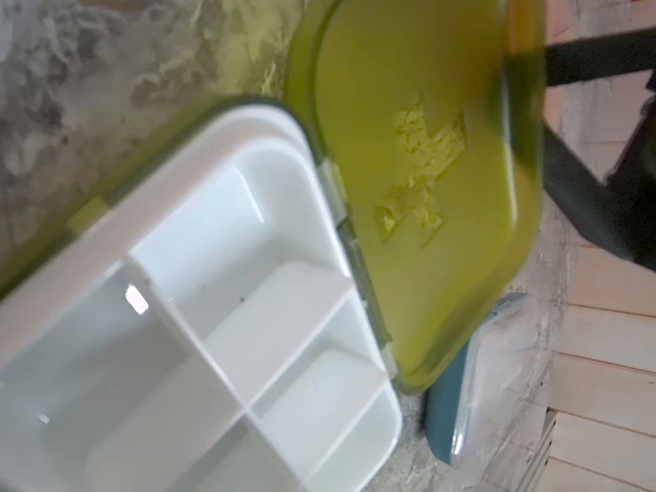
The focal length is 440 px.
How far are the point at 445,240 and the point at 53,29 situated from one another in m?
0.109

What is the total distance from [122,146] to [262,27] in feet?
0.146

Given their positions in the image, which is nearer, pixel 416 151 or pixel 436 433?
pixel 416 151

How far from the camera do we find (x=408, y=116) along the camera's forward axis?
12.5 centimetres

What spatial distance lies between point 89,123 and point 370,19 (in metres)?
0.073

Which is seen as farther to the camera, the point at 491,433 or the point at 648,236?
the point at 491,433

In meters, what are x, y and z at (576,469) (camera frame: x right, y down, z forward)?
(0.340, 0.298, 0.663)

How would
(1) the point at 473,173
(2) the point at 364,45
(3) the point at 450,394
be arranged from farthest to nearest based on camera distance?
(3) the point at 450,394 → (1) the point at 473,173 → (2) the point at 364,45

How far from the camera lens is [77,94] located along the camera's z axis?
0.068 meters

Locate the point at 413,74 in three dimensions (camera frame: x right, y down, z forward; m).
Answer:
(0.020, -0.040, 0.126)

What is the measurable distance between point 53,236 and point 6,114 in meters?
0.018

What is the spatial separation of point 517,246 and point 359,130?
0.236 feet

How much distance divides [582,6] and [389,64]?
29.9 centimetres

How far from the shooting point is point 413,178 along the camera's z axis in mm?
127

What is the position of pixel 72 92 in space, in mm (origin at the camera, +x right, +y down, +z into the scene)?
(-41, -23, 67)

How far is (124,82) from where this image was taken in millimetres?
75

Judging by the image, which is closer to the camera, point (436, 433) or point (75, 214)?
point (75, 214)

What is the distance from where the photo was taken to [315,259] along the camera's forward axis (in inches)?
3.51

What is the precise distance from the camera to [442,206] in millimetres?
137

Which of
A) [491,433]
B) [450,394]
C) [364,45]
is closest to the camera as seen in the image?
[364,45]

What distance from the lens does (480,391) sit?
21.7cm

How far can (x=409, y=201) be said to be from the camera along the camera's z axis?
127 millimetres

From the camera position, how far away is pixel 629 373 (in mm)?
626
